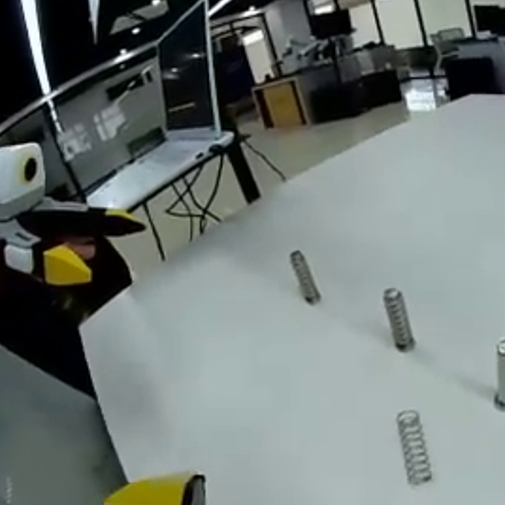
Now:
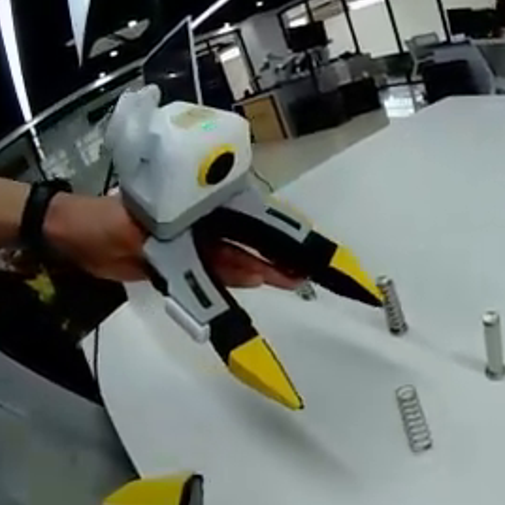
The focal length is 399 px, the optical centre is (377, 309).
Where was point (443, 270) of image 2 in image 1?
[457, 282]
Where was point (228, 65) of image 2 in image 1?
[251, 48]
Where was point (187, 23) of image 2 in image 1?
[203, 7]
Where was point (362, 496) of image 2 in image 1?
out of view
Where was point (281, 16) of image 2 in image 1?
[307, 2]
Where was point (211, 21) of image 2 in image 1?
[236, 4]
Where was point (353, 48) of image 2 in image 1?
[377, 38]
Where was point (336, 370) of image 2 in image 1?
[337, 384]
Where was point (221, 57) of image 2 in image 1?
[244, 40]
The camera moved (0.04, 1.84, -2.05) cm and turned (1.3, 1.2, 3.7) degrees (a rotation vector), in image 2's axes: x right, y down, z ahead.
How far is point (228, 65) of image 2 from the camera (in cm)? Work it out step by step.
In image 1: (251, 48)
Lens distortion: too large to triangulate
Depth by eye ≈ 483.7 cm
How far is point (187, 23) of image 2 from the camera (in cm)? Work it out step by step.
In image 1: (203, 7)
Lens distortion: too large to triangulate
Depth by eye ≈ 45.9 cm
